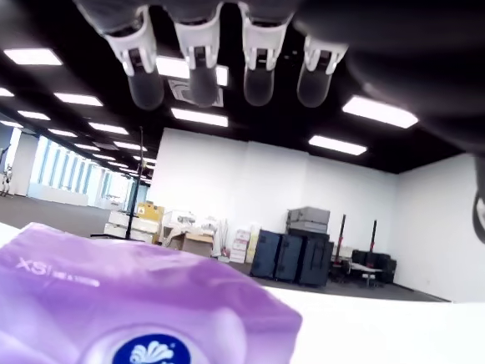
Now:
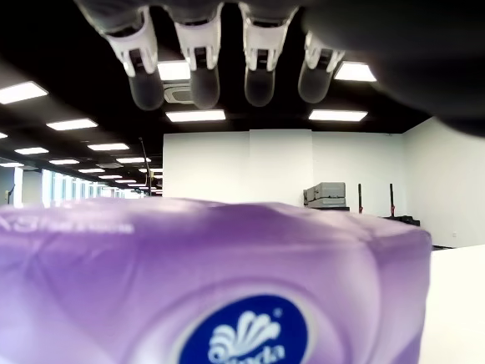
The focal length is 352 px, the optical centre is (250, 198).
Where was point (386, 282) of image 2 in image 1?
[253, 343]
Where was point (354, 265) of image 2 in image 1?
[229, 328]
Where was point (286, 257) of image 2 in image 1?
[183, 316]
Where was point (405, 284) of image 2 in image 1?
[269, 347]
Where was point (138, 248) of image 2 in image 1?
[100, 295]
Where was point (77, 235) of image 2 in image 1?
[67, 282]
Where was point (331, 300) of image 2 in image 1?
[209, 346]
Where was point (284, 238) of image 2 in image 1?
[186, 304]
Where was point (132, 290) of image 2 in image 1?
[93, 317]
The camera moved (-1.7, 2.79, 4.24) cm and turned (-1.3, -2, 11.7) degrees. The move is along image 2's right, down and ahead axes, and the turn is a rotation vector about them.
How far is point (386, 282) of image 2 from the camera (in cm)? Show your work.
Match in image 1: (253, 343)
Lens distortion: too large to triangulate
Depth by eye ≈ 7.7 cm
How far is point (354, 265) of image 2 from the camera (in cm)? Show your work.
Match in image 1: (229, 328)
Lens distortion: too large to triangulate
Depth by eye ≈ 7.3 cm
